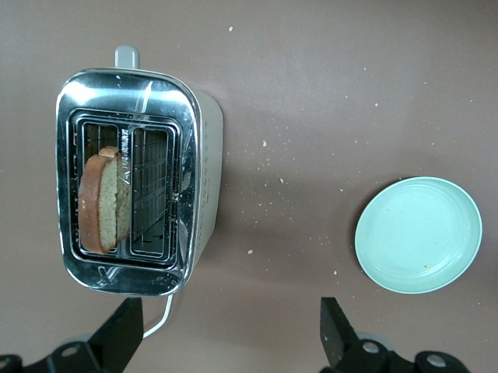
Hey, could you tell me where the slice sits relative to the gripper camera? Give me x, y, z in millimeters, with the axes defined as x right, y down, z forward.
=> (-141, 23, 289)
